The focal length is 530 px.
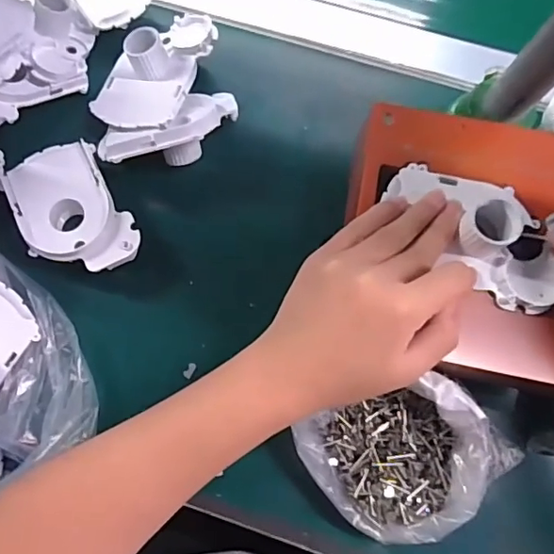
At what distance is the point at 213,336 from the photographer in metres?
0.36

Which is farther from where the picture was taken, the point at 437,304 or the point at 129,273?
the point at 129,273

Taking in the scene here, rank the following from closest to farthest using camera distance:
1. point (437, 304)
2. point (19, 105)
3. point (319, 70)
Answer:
point (437, 304) < point (19, 105) < point (319, 70)

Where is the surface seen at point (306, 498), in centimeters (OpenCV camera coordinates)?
(1.7, 14.4, 35.0)

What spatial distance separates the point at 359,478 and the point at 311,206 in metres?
0.19

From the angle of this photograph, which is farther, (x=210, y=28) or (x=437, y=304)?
(x=210, y=28)

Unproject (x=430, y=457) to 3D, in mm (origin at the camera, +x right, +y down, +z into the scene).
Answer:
(90, 109, 336)

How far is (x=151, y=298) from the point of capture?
0.37 m

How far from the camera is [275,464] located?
35.1cm

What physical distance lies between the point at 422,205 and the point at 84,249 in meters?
0.21

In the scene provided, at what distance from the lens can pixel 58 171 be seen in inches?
14.08

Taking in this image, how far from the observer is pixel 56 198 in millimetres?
353

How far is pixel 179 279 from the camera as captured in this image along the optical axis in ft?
1.21

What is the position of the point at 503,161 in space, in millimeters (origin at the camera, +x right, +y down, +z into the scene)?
(133, -70, 341)

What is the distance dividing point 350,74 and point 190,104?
0.14m

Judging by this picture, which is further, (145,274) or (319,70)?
(319,70)

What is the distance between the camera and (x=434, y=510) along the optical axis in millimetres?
329

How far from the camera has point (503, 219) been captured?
1.000ft

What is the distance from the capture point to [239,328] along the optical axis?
0.37m

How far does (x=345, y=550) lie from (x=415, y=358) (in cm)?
14.6

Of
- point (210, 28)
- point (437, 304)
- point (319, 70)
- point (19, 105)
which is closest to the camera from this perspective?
point (437, 304)

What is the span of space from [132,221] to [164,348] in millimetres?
90

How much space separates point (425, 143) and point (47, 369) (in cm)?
27.9
